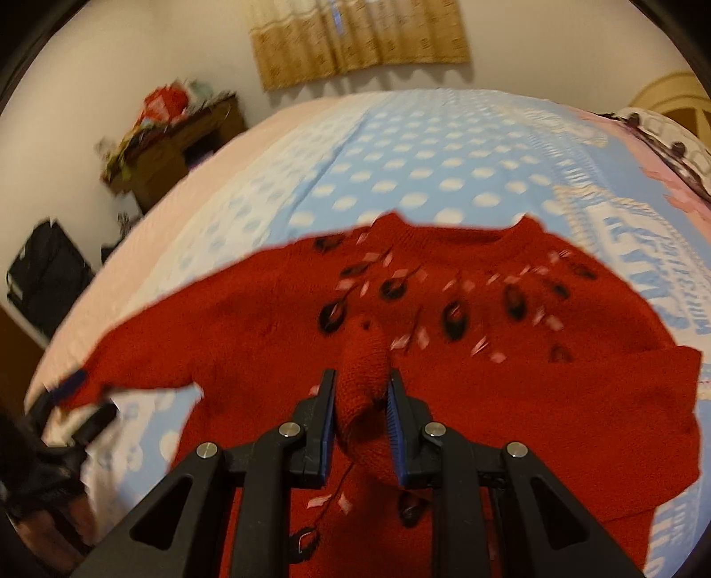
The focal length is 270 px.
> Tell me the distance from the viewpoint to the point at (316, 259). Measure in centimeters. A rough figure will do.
Approx. 28 centimetres
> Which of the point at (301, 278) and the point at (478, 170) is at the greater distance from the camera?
The point at (478, 170)
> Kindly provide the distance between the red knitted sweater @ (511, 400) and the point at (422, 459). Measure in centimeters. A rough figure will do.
Approx. 12 centimetres
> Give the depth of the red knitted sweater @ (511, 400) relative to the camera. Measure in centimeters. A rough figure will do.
Approx. 15 centimetres
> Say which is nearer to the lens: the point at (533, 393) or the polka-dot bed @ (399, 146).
The point at (533, 393)
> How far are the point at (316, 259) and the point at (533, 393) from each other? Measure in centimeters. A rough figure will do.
Approx. 23 centimetres
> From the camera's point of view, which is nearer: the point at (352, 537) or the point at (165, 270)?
The point at (352, 537)
